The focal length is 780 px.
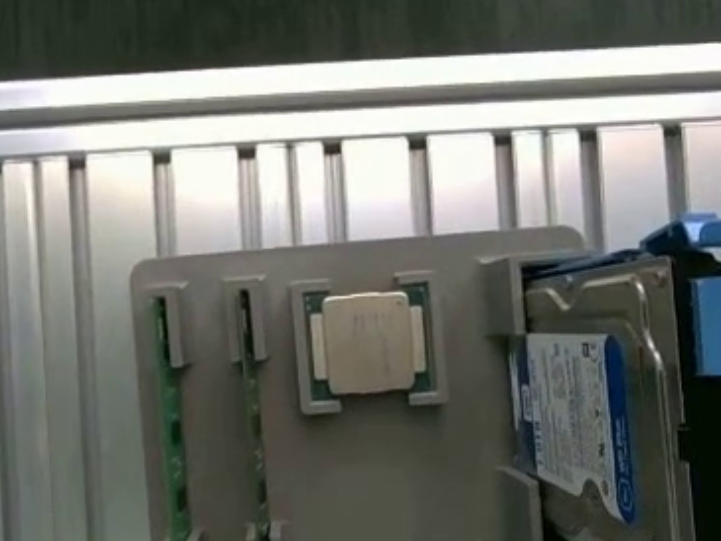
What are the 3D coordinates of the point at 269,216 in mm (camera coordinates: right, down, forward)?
(-43, -25, 364)

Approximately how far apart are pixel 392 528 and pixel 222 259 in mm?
145

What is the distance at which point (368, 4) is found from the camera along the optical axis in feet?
4.176

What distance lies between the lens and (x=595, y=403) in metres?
0.266

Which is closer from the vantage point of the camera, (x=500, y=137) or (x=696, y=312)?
(x=696, y=312)

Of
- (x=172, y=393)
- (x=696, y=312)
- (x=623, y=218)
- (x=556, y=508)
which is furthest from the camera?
(x=623, y=218)

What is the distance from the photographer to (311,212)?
0.366 meters

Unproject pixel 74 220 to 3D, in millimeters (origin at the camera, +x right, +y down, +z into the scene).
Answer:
(-135, -24, 356)

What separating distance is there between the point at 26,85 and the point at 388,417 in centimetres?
22.9

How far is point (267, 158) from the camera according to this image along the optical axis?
1.202 ft

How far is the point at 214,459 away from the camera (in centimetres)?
34.2

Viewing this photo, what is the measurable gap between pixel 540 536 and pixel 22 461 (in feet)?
0.758

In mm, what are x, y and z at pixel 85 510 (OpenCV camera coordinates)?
(-127, 111, 342)

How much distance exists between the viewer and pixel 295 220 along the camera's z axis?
366 millimetres

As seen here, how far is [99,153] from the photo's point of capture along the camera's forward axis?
35.9 cm

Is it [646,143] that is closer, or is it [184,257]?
[184,257]

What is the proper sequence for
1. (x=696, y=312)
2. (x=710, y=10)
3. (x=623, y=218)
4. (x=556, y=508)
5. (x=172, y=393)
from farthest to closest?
(x=710, y=10) → (x=623, y=218) → (x=172, y=393) → (x=556, y=508) → (x=696, y=312)

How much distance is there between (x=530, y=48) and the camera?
1300 mm

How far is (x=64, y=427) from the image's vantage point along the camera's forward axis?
1.129 ft

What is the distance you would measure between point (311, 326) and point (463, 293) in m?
0.073

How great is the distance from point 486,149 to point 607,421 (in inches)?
6.30

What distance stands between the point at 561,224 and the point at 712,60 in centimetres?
10.5

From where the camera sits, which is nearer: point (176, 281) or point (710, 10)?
point (176, 281)
